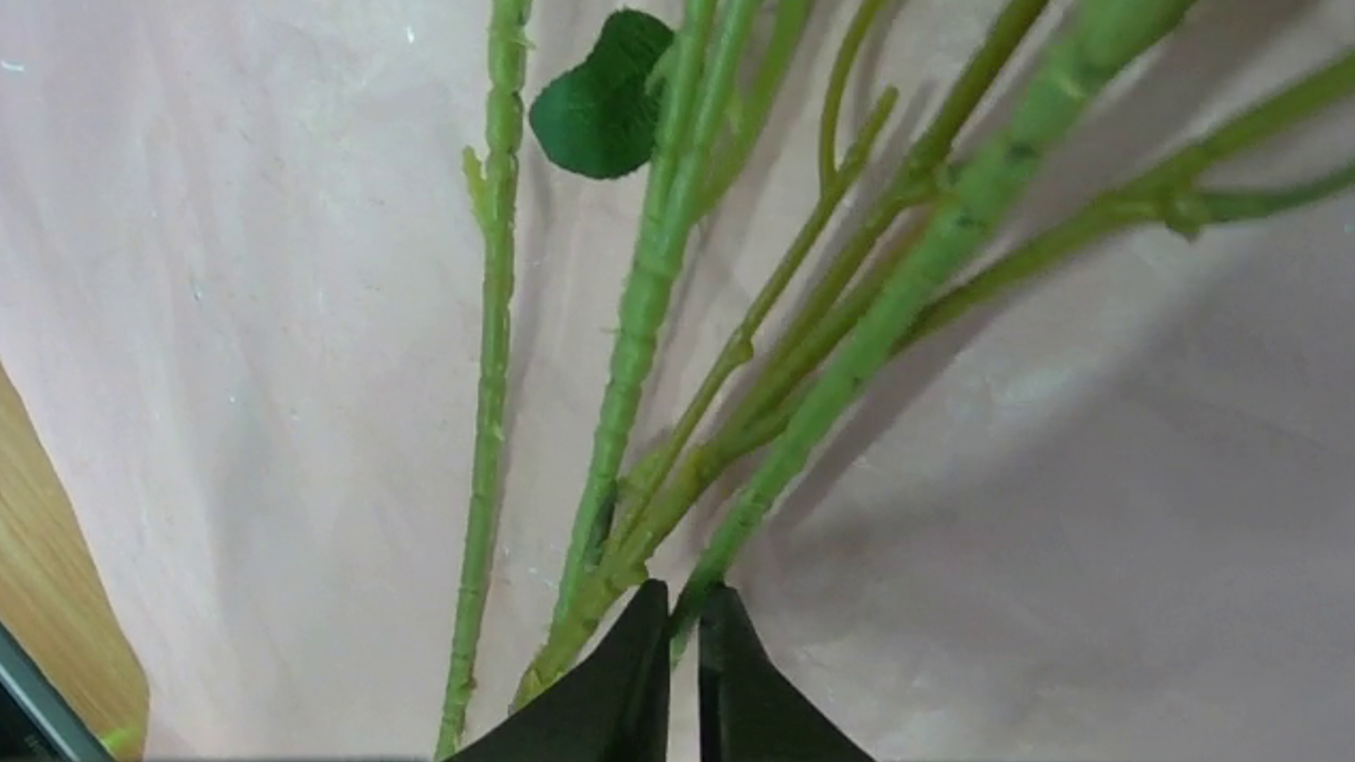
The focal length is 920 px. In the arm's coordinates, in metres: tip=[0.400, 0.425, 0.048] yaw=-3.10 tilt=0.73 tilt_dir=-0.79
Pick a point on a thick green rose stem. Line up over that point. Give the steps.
Thick green rose stem: pixel (489, 184)
Spot straight below the gripper: (736, 572)
Offset right in the picture ≈ -0.047 m
Offset up in the picture ≈ 0.063 m
Picture right, in the arm's axes = (cos(yaw), sin(yaw)) = (cos(-3.10), sin(-3.10)) = (-0.999, -0.042)
Picture up, in the arm's axes = (-sin(yaw), cos(yaw)) = (0.042, -0.999)
Move = offset right × picture right + offset up × picture up = -0.047 × (-0.999, -0.042) + 0.063 × (0.042, -0.999) = (0.050, -0.061) m
New position = tip + move = (0.400, 0.425) + (0.050, -0.061) = (0.450, 0.364) m
Length of the move = √(0.050² + (-0.061)²) = 0.079 m
Lined up already (within 0.02 m)? 0.079 ≥ 0.02, so no
